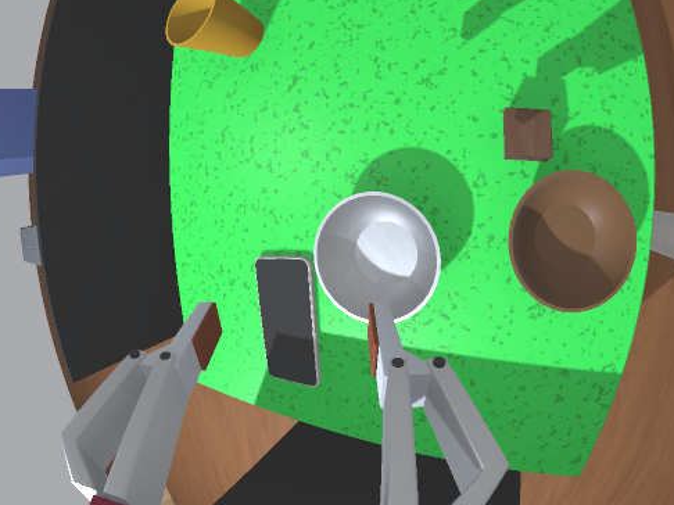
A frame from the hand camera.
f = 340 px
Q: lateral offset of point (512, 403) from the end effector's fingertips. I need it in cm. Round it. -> right: 19 cm
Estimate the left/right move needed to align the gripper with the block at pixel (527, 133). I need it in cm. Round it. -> right: 16 cm
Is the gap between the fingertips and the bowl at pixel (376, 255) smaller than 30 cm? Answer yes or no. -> yes
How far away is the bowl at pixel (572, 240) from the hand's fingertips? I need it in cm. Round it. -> 23 cm
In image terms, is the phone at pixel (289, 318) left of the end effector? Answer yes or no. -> yes
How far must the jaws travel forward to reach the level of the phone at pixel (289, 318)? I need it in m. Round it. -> 0.16 m
